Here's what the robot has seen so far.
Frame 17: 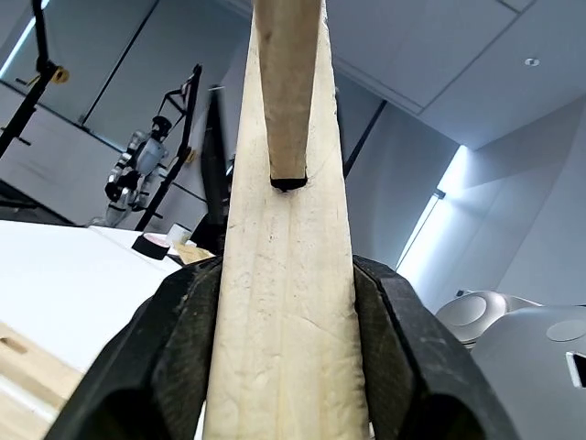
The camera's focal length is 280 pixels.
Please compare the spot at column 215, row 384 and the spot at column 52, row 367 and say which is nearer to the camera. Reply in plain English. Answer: Should be the spot at column 215, row 384.
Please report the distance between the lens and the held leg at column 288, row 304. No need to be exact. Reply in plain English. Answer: Estimated at 8 cm.
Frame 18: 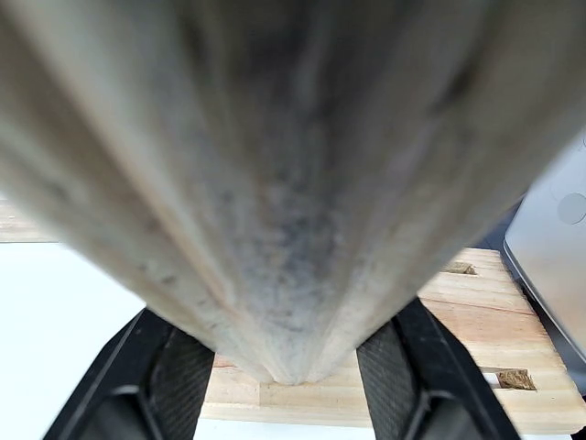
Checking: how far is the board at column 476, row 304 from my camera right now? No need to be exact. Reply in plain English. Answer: 15 cm from the camera.
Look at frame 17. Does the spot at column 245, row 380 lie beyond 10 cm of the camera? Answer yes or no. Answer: no
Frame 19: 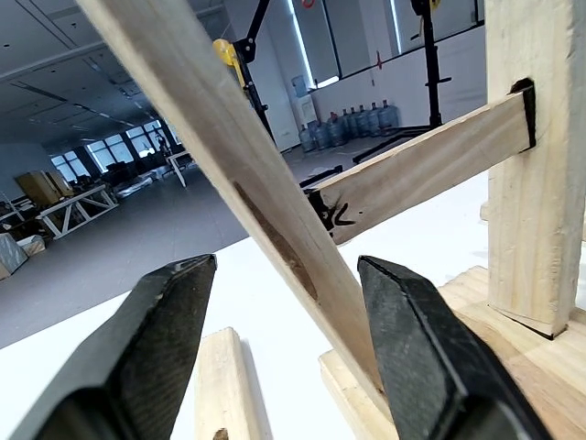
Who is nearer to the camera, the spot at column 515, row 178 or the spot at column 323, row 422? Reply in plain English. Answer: The spot at column 515, row 178 is closer to the camera.
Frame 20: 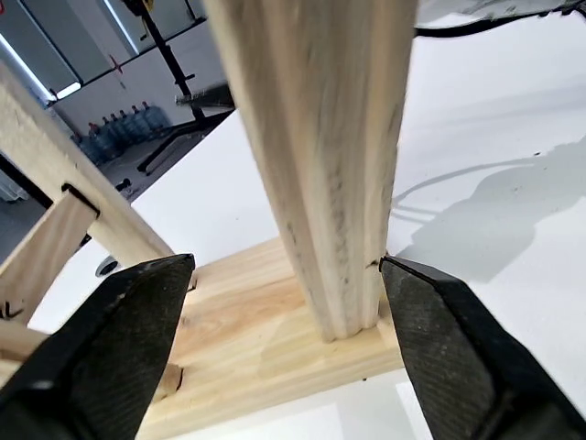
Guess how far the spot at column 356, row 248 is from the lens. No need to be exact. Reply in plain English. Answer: About 11 cm.
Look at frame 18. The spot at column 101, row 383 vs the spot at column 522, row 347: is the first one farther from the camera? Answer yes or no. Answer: no
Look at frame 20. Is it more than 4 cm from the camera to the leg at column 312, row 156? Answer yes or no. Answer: yes
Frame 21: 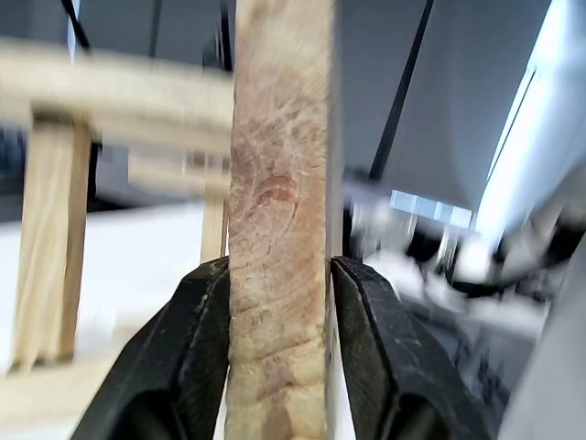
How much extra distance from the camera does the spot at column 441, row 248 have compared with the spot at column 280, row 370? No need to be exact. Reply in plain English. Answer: About 30 cm further away.
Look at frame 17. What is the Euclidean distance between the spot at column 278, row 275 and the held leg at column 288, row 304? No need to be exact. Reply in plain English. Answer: Estimated: 1 cm.
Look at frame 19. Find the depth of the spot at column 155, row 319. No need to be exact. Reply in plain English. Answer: The spot at column 155, row 319 sits about 6 cm away.
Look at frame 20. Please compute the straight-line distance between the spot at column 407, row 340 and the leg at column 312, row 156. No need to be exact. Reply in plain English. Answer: Around 6 cm.
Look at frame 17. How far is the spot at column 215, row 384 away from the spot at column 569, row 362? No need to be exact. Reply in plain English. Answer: I get 18 cm.
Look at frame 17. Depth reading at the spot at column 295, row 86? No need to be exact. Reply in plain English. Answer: 7 cm from the camera.
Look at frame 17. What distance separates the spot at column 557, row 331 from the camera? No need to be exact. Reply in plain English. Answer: I'd say 16 cm.
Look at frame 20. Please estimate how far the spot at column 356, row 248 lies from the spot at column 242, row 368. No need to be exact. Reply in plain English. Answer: The distance is about 13 cm.
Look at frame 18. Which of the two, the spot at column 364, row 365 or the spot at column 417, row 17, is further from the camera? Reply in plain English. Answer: That's the spot at column 364, row 365.
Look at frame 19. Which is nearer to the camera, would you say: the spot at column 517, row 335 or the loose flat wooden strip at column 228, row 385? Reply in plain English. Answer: The spot at column 517, row 335 is closest.
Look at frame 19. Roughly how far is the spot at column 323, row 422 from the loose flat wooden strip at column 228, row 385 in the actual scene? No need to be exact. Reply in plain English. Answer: 7 cm or so.
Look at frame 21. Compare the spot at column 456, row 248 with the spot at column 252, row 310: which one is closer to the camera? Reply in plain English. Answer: That would be the spot at column 252, row 310.
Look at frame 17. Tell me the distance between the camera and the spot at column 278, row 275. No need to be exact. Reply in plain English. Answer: I'd estimate 8 cm.
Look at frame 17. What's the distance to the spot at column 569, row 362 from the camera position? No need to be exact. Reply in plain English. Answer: The depth is 14 cm.
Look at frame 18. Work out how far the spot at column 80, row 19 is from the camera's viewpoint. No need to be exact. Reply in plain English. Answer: 3 cm from the camera.
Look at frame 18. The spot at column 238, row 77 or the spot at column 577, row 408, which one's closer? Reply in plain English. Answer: The spot at column 238, row 77 sits closer.
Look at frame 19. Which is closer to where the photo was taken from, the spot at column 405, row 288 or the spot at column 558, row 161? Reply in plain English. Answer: The spot at column 405, row 288, I think.
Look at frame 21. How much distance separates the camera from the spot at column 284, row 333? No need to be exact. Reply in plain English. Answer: Looks like 8 cm.
